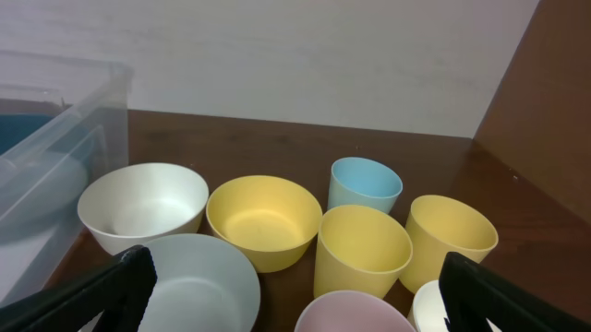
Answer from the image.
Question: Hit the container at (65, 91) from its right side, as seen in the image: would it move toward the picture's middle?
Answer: No.

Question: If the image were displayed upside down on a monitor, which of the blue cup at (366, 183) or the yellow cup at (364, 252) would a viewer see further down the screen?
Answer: The blue cup.

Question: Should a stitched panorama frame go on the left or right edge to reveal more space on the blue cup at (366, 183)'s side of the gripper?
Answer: Right.

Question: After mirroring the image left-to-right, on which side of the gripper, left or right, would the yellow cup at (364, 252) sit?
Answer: Left.

